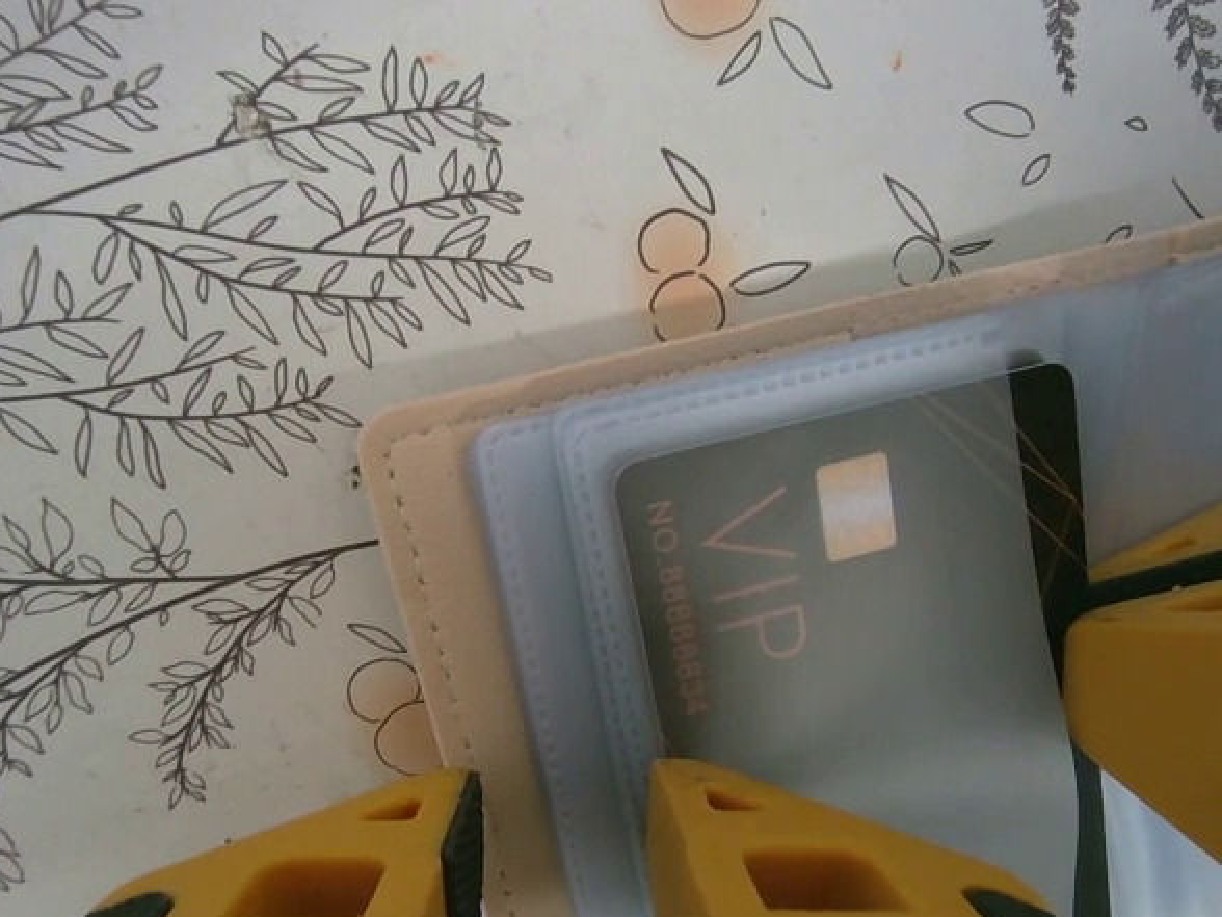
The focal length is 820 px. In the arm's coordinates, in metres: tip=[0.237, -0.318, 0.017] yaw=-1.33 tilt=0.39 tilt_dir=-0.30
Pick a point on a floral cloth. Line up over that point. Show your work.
Floral cloth: pixel (142, 416)
Where the gripper would land: (556, 785)
Gap right in the image: about -0.045 m
Gap up in the image: about 0.045 m
Image right, in the arm's axes = (cos(yaw), sin(yaw)) = (cos(-1.33), sin(-1.33)) = (0.238, -0.971)
Image up, in the arm's axes = (-sin(yaw), cos(yaw)) = (0.971, 0.238)
Move = gap right * image right + gap up * image up = -0.045 * (0.238, -0.971) + 0.045 * (0.971, 0.238) = (0.033, 0.054) m
Goal = tip + move = (0.237, -0.318) + (0.033, 0.054) = (0.270, -0.264) m
Distance to move = sqrt(0.033^2 + 0.054^2) = 0.063 m
Lined up to begin with (within 0.02 m)? 0.063 >= 0.02, so no
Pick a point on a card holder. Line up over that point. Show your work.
Card holder: pixel (431, 581)
Where the gripper would land: (556, 785)
Gap right in the image: about -0.013 m
Gap up in the image: about 0.025 m
Image right, in the arm's axes = (cos(yaw), sin(yaw)) = (cos(-1.33), sin(-1.33)) = (0.238, -0.971)
Image up, in the arm's axes = (-sin(yaw), cos(yaw)) = (0.971, 0.238)
Move = gap right * image right + gap up * image up = -0.013 * (0.238, -0.971) + 0.025 * (0.971, 0.238) = (0.021, 0.019) m
Goal = tip + move = (0.237, -0.318) + (0.021, 0.019) = (0.258, -0.299) m
Distance to move = sqrt(0.021^2 + 0.019^2) = 0.028 m
Lined up to begin with (within 0.02 m)? 0.028 >= 0.02, so no
